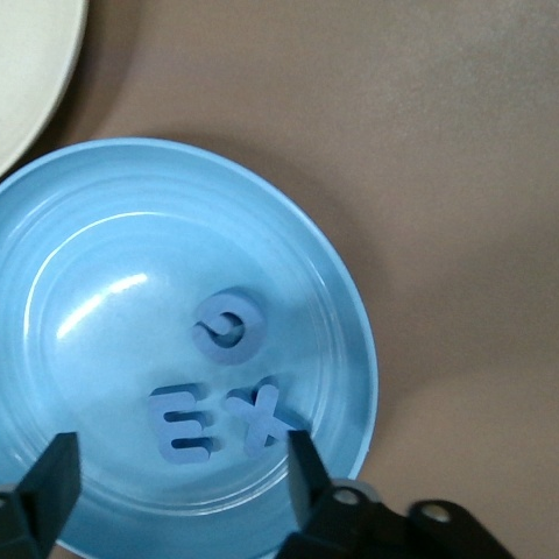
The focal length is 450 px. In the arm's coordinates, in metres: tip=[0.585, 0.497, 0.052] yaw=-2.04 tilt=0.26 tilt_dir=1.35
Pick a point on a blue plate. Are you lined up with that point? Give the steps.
Blue plate: pixel (87, 273)
Where the gripper would land: (215, 390)
Error right in the picture ~ -0.060 m
Error up in the picture ~ 0.055 m
Picture right, in the arm's axes = (cos(yaw), sin(yaw)) = (cos(-2.04), sin(-2.04)) = (-0.452, -0.892)
Picture up, in the arm's axes = (-sin(yaw), cos(yaw)) = (0.892, -0.452)
Move = error right * picture right + error up * picture up = -0.060 * (-0.452, -0.892) + 0.055 * (0.892, -0.452) = (0.076, 0.029) m
Goal = tip + move = (0.585, 0.497) + (0.076, 0.029) = (0.661, 0.526) m
Length of the move = sqrt(0.076**2 + 0.029**2) = 0.081 m
Lined up (within 0.02 m)? 0.081 >= 0.02, so no
